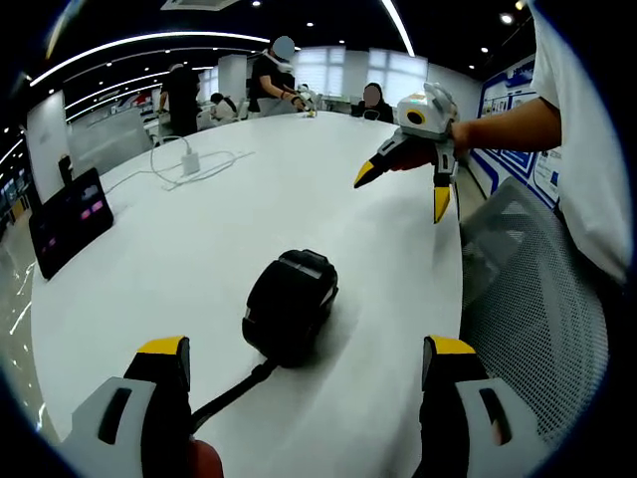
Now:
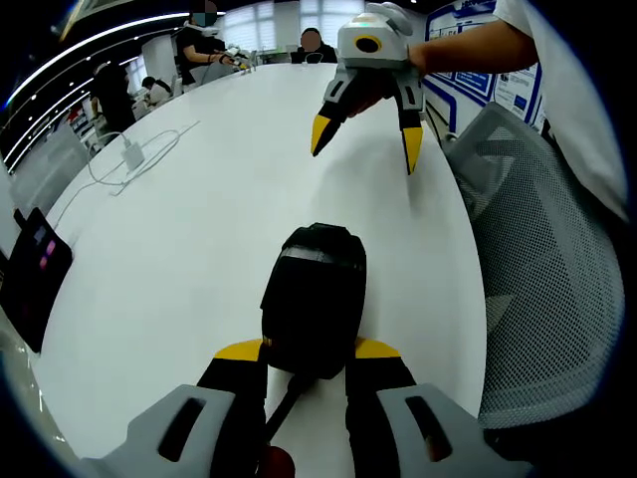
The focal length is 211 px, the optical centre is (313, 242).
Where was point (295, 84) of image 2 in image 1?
[348, 137]
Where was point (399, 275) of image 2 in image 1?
[383, 316]
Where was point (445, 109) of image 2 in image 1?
[487, 183]
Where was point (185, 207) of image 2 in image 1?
[226, 219]
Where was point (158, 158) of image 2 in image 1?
[213, 173]
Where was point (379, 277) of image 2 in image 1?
[364, 313]
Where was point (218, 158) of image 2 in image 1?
[264, 189]
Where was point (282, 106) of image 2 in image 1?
[330, 156]
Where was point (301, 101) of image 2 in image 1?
[348, 155]
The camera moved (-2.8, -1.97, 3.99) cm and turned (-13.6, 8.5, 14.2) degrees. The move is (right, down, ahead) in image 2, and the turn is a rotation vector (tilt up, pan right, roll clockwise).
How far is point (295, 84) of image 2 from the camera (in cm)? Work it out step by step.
Same point in image 1: (348, 137)
Lens distortion: too large to triangulate
Depth ≈ 65.3 cm
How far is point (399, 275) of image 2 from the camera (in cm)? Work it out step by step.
Same point in image 1: (383, 316)
Lens distortion: too large to triangulate
Depth ≈ 18.3 cm
